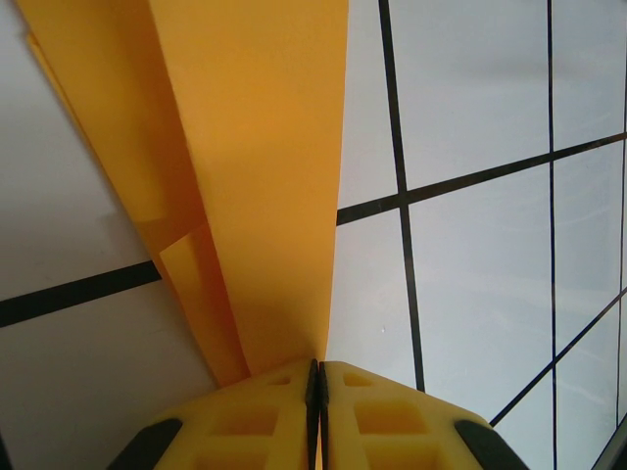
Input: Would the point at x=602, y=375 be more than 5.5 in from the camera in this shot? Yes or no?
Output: Yes
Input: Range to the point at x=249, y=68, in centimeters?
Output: About 7.3 cm
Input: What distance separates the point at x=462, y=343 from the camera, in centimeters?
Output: About 13.8 cm
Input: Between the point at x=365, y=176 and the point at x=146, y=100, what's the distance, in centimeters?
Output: About 5.6 cm
